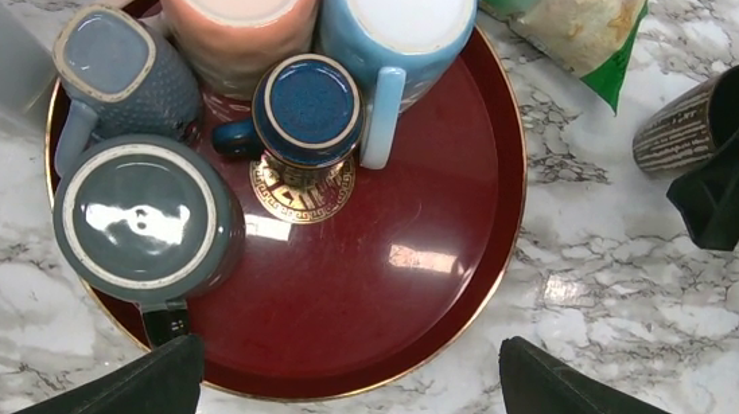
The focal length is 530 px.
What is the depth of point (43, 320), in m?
0.33
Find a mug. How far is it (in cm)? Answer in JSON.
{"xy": [397, 15], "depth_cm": 27.5}
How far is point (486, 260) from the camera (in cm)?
37.4
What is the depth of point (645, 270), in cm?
41.2
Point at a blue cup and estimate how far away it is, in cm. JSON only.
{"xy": [304, 127], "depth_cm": 27.6}
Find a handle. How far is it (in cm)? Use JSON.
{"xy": [391, 77], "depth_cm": 28.4}
